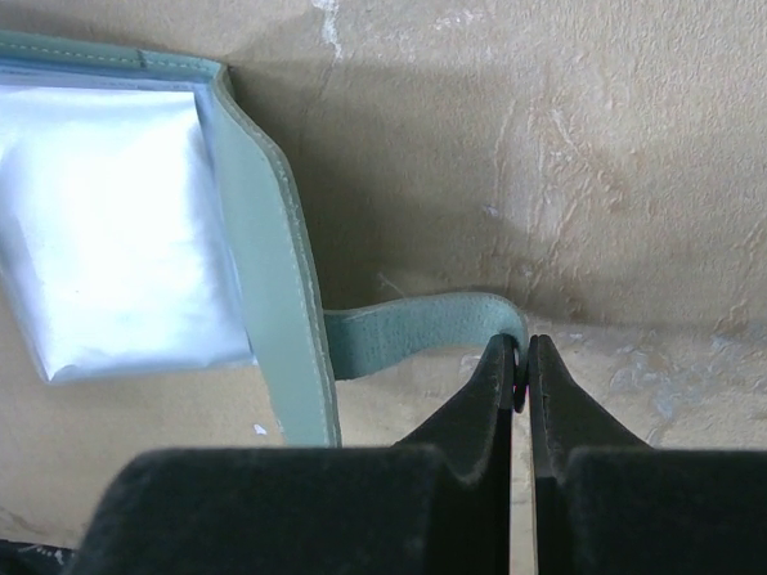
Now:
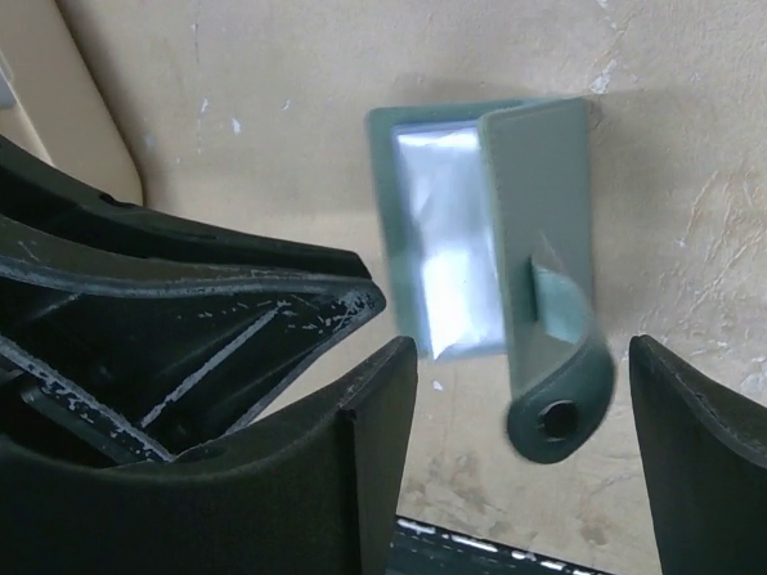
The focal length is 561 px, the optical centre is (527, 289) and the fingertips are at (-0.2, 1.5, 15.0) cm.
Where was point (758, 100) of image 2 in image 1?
out of view
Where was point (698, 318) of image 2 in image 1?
[537, 307]
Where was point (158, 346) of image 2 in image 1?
out of view
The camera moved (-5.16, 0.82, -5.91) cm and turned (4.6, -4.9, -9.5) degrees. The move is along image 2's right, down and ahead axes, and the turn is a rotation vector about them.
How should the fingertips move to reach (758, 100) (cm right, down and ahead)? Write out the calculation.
In image 1: out of view, so can't triangulate
Estimated depth ~ 18.2 cm
Right of the camera = (x - centre x) * depth / focal length = (758 - 527) * 18.2 / 561 = 7.5 cm
Down from the camera = (y - centre y) * depth / focal length = (100 - 289) * 18.2 / 561 = -6.1 cm
From the fingertips = (right, down, depth) - fingertips = (7.5, -6.1, 18.2) - (-0.2, 1.5, 15.0) = (7.7, -7.6, 3.2) cm
Between the fingers? no
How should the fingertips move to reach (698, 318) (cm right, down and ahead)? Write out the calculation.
In image 1: (537, 307)
Lens distortion: small
Corrected for the turn = (537, 307) rotated by (-4.6, 4.9, 9.5) degrees = (578, 358)
Shift in x = 578 - 698 = -120 px
Pixels from centre = 578 - 527 = 51 px
Depth = (focal length * move right - pixels from centre * move ahead) / shift = (561 * (-5.16) - 51 * (-5.91)) / (-120) = (-2894.76 - (-301.41)) / (-120) = -2593.35 / (-120) = 21.6 cm
Right of the camera = (x - centre x) * depth / focal length = (698 - 527) * 21.6 / 561 = 6.6 cm
Down from the camera = (y - centre y) * depth / focal length = (318 - 289) * 21.6 / 561 = 1.1 cm
From the fingertips = (right, down, depth) - fingertips = (6.6, 1.1, 21.6) - (-0.2, 1.5, 15.0) = (6.8, -0.4, 6.6) cm
Between the fingers? no
